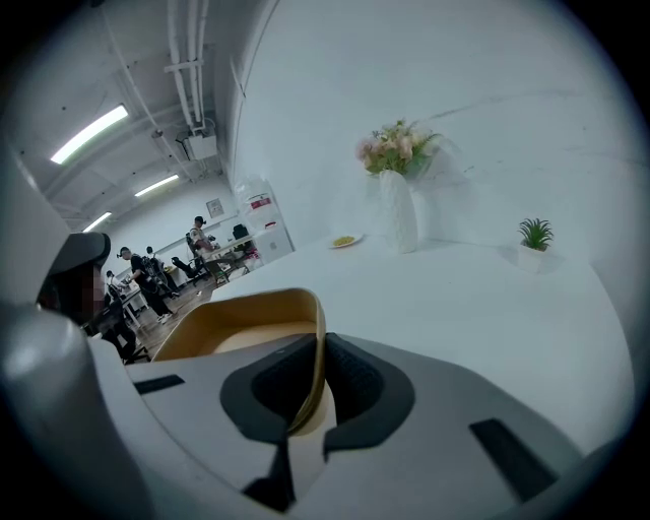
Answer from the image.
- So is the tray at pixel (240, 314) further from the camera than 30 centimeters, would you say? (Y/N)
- N
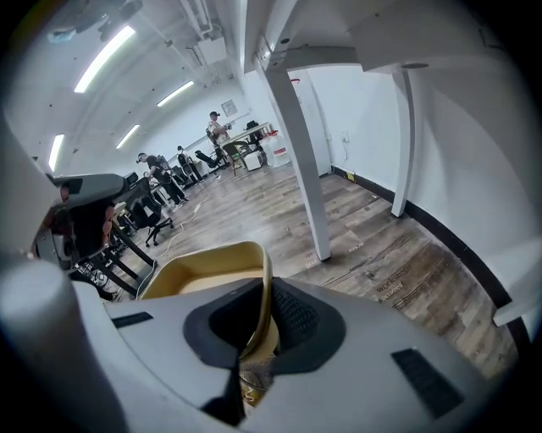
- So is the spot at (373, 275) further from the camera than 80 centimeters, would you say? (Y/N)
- N
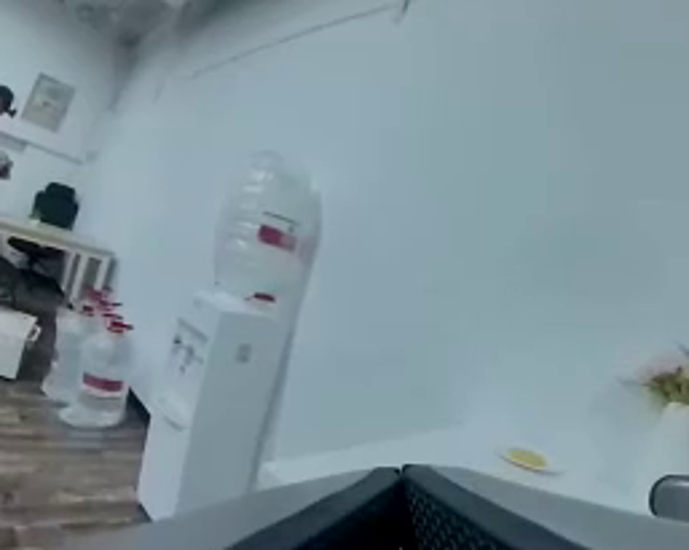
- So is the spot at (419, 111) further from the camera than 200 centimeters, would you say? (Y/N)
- N
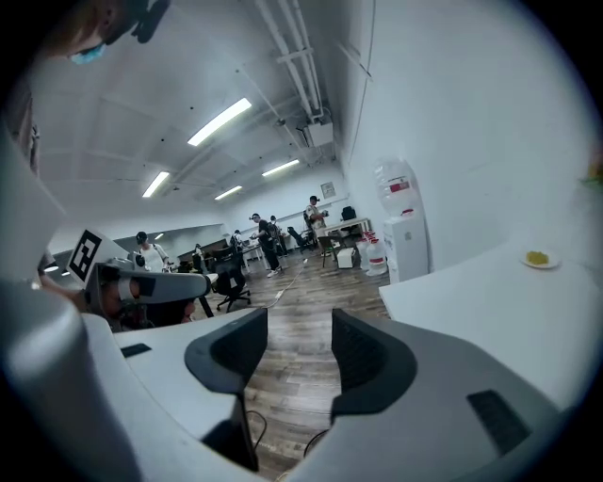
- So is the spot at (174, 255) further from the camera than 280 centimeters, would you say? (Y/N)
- Y
